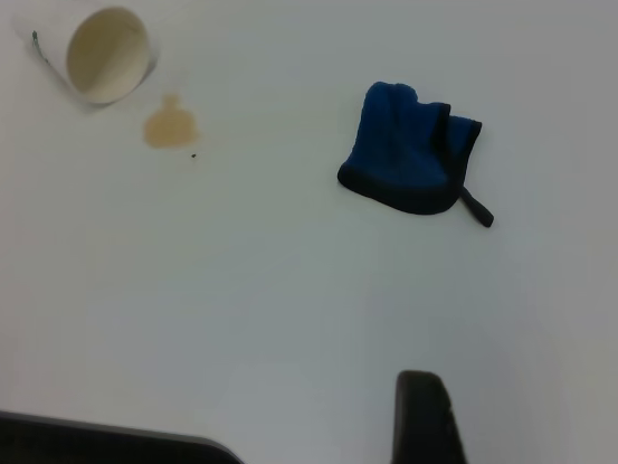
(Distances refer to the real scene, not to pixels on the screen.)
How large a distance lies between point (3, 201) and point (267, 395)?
0.285 m

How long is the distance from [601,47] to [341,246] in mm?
337

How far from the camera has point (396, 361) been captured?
0.496 m

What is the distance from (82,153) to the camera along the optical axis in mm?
603

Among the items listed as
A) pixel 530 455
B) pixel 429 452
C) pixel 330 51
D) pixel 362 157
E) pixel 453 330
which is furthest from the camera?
pixel 330 51

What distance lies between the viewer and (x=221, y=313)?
20.39 inches

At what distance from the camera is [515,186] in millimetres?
578

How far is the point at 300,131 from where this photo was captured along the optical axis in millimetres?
614

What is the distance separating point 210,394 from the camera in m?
0.485

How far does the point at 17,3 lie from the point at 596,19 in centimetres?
58.9

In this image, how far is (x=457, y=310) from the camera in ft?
1.698

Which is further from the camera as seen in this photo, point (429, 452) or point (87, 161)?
point (87, 161)

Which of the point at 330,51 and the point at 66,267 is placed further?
the point at 330,51

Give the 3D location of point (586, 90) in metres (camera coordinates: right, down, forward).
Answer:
(0.254, -0.130, 0.635)

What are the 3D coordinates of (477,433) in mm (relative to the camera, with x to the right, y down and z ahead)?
(115, 137, 468)

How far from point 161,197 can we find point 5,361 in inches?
6.95

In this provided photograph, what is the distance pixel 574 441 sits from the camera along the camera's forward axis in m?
0.465

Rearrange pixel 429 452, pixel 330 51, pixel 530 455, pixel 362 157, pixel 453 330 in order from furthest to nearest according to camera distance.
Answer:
pixel 330 51 → pixel 362 157 → pixel 453 330 → pixel 530 455 → pixel 429 452

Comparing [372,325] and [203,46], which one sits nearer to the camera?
[372,325]

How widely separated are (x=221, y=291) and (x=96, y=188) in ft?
0.498

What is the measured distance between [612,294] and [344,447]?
23.6 cm

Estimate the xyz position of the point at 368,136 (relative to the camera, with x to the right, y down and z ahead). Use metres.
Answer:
(0.051, -0.083, 0.593)

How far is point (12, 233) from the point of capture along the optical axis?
559 millimetres
